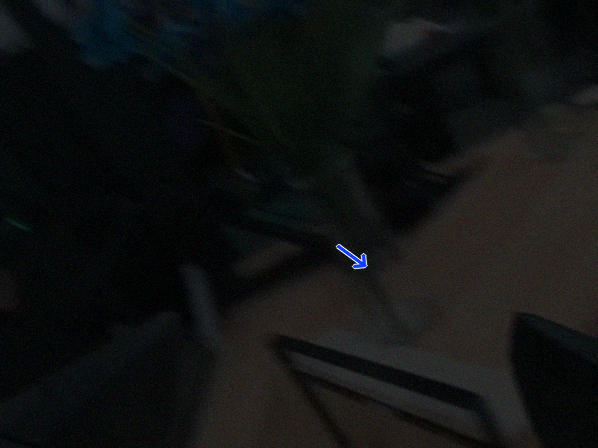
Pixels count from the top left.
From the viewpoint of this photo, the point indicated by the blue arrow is 38.7cm away.
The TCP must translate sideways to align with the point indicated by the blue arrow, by 3.2cm right.
